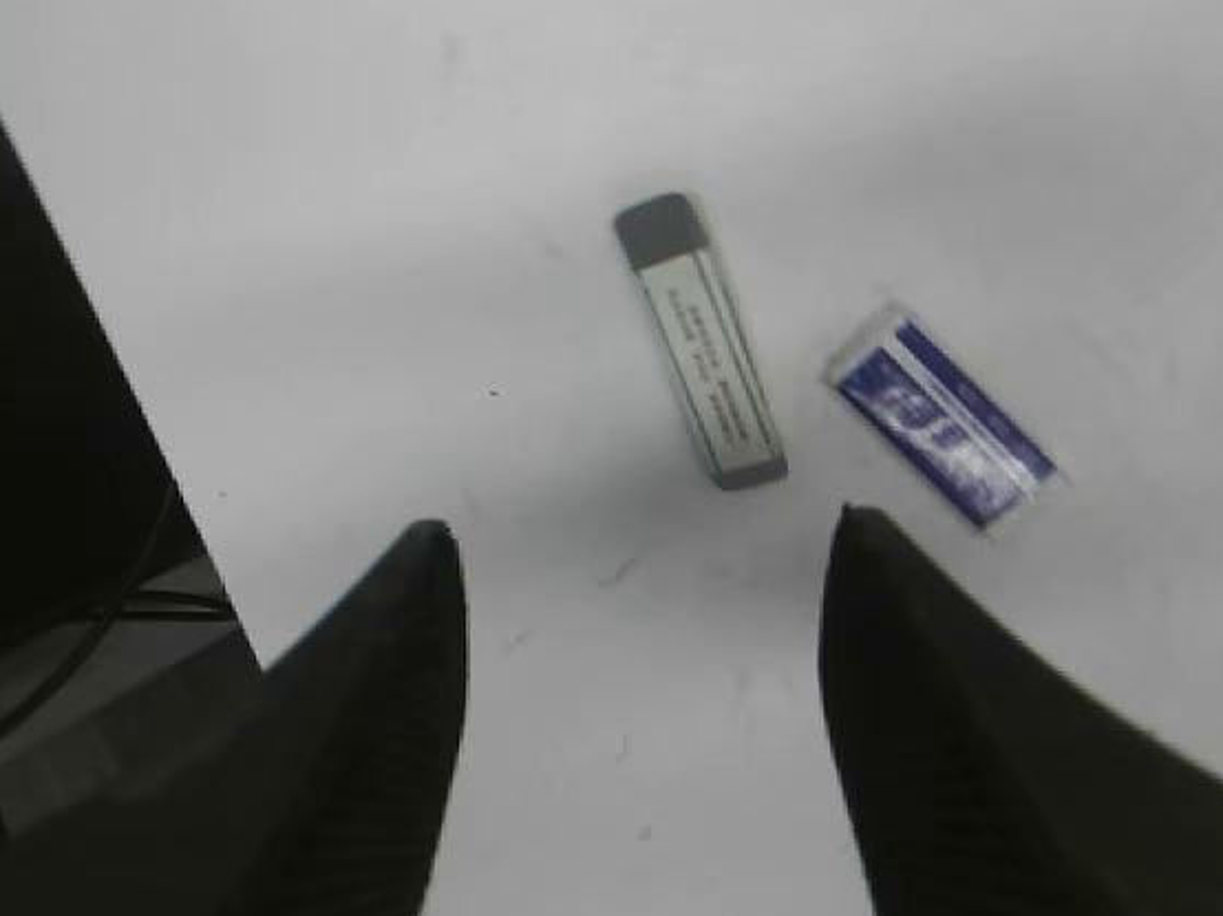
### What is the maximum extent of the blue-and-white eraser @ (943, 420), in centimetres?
4.7 centimeters

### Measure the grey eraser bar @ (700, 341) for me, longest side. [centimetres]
6.4 centimeters

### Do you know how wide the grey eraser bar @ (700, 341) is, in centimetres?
1.7 centimeters

